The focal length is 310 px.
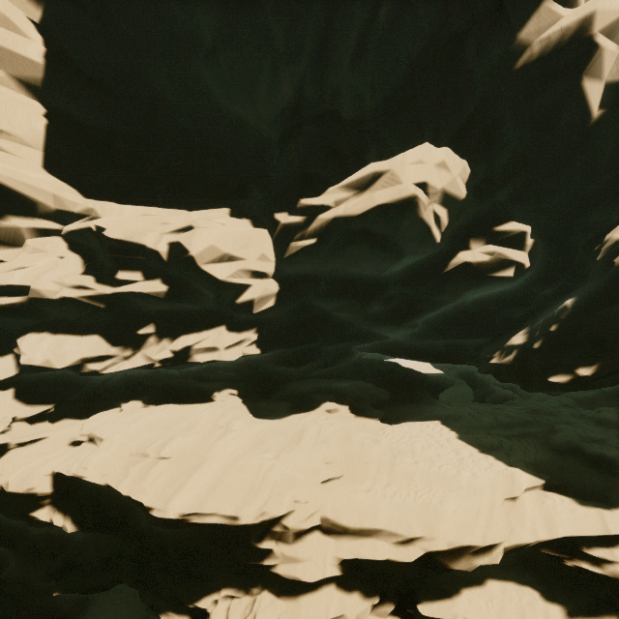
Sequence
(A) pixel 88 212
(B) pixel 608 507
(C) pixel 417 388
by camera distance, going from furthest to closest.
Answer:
1. (C) pixel 417 388
2. (A) pixel 88 212
3. (B) pixel 608 507

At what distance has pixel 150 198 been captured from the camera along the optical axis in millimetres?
14070

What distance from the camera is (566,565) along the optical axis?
8562mm

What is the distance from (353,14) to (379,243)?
8.76 m

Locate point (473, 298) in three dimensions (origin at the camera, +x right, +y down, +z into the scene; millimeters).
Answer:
(7962, -540, 15031)

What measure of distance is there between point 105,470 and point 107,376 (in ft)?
22.6

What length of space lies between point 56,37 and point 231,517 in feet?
64.2

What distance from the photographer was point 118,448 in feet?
34.2

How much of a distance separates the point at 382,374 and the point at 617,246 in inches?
480

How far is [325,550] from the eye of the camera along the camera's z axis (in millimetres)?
8984

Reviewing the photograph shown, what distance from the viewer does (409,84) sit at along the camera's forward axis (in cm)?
1205

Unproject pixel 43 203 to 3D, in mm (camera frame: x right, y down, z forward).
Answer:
(-10103, -4015, 11734)

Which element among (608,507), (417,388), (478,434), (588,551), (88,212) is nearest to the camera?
(588,551)

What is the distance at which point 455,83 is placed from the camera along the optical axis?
36.4ft

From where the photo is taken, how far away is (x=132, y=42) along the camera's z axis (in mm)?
13477

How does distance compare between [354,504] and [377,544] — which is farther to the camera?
[354,504]

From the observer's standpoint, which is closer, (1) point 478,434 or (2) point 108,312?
(2) point 108,312

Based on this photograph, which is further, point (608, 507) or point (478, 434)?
point (478, 434)

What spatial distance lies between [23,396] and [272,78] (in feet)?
54.2

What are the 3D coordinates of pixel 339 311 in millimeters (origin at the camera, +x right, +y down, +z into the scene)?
(1559, 124, 15836)

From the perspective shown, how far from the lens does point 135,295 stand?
11.6 meters

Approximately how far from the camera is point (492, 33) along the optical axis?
404 inches

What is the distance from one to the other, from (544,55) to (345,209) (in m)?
7.96
